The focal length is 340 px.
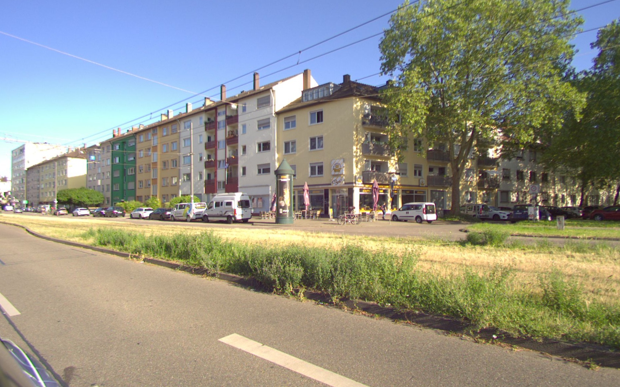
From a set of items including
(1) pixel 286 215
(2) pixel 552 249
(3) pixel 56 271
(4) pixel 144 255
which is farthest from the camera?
(1) pixel 286 215

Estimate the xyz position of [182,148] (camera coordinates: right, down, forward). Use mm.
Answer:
(-20582, -6984, 55221)

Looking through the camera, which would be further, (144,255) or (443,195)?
(443,195)

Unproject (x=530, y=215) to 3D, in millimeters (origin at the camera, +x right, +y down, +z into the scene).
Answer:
(16367, 1596, 25712)

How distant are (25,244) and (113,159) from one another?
226 ft

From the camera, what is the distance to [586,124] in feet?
100

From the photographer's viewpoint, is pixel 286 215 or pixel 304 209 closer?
pixel 286 215

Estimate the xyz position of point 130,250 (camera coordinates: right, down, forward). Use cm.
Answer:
(-524, 162, 991)

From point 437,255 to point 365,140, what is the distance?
27778mm

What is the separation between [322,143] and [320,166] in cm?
412

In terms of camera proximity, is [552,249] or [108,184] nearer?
[552,249]

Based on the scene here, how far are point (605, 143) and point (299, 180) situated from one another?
2844 centimetres

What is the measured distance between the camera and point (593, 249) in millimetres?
9280

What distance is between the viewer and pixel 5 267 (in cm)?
818

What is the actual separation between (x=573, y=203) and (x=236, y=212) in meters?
58.8

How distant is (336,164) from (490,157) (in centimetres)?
2345

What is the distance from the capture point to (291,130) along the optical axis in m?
40.4

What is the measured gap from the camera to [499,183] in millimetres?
46603

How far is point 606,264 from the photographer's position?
743 cm

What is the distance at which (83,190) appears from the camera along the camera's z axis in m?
78.5

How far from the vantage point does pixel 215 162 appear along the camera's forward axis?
49276mm

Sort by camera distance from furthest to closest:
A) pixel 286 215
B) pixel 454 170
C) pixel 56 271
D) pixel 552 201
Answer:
pixel 552 201
pixel 454 170
pixel 286 215
pixel 56 271

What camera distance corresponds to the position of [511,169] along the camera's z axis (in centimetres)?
4978
